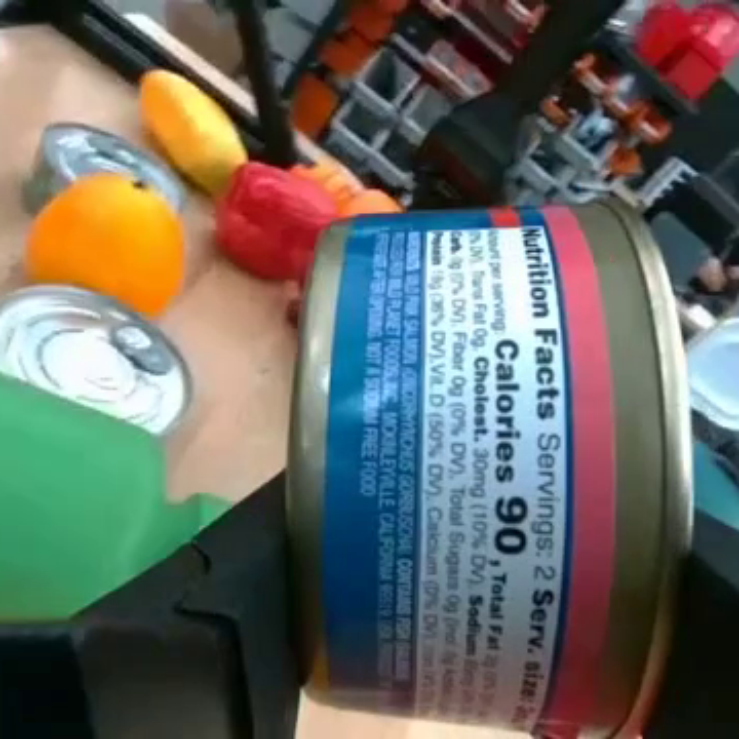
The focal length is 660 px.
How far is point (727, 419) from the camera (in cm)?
214.3
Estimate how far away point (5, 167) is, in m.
0.374
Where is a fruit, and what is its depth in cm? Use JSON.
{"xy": [189, 126], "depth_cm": 47.7}
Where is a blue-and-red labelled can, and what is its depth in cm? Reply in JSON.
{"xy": [491, 434], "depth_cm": 7.5}
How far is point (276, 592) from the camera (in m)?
0.072
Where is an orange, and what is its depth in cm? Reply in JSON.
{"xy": [107, 228], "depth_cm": 29.7}
